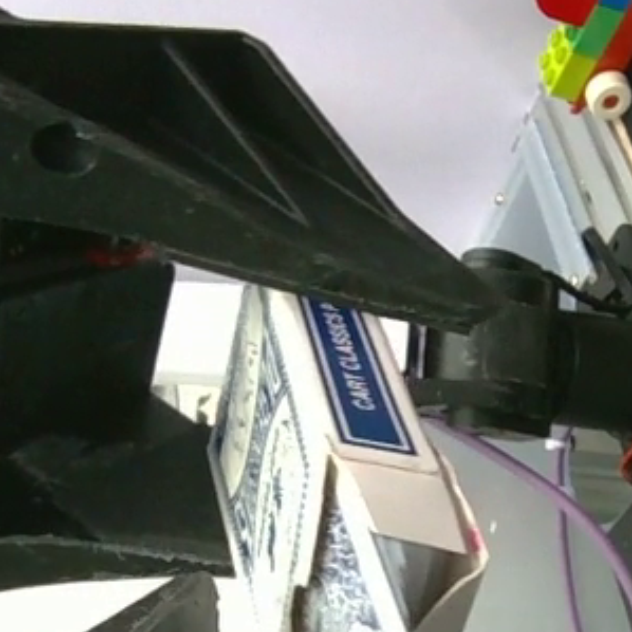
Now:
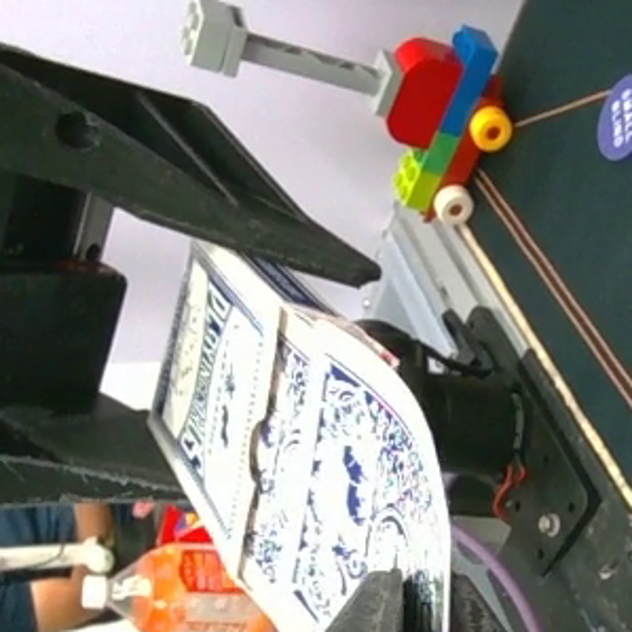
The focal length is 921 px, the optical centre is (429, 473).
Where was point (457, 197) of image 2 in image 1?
[613, 87]
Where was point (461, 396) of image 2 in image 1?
[594, 339]
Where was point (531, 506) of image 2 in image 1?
out of view
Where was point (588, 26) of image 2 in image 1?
out of view
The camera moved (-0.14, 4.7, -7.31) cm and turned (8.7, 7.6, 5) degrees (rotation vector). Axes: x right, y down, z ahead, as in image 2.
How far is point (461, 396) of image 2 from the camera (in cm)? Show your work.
Match in image 1: (594, 339)
Lens distortion: small
Without the rotation = (594, 339) rotated by (-8.7, -7.6, -5) degrees = (463, 472)
Shift in y = 472 - 396 = 76 px
Pixels from centre = 472 - 473 = -1 px
Depth = (focal length * move down - pixels from centre * move ahead) / shift = (921 * 4.7 - (-1) * (-7.31)) / 76 = (4328.7 - 7.31) / 76 = 4321.39 / 76 = 56.9 cm
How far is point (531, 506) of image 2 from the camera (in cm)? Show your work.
Match in image 1: out of view, so can't triangulate
Depth ~ 57.2 cm
